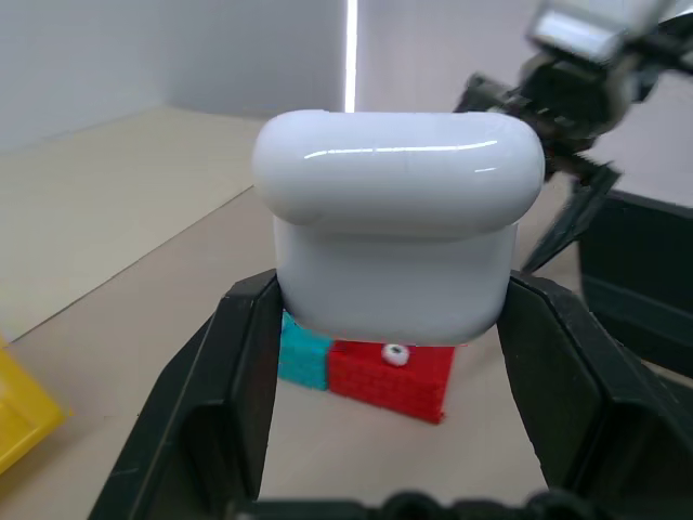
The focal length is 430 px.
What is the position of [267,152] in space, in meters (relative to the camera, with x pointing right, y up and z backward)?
(-0.013, 0.019, -0.073)

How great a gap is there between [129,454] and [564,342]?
6.7 centimetres

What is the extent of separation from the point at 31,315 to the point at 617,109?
405 mm

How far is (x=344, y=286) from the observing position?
3.41 inches

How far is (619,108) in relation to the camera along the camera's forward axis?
0.635ft

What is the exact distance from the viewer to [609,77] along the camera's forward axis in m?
0.180

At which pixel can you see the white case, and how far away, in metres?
(399, 242), 0.082 metres

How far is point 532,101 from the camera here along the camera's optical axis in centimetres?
20.4

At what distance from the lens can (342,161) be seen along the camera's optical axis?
0.232 ft

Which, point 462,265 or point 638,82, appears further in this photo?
point 638,82

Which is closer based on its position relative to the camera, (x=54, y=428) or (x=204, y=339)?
(x=204, y=339)

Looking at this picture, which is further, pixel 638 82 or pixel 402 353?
pixel 402 353

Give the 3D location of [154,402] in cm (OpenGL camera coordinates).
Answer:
(-2.8, -2.0, -6.1)

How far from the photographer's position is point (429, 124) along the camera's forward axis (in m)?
0.073

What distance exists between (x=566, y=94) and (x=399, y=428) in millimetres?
192

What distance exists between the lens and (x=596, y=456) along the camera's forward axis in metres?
0.063

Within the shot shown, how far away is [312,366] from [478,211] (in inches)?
7.96

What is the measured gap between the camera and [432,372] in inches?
10.76
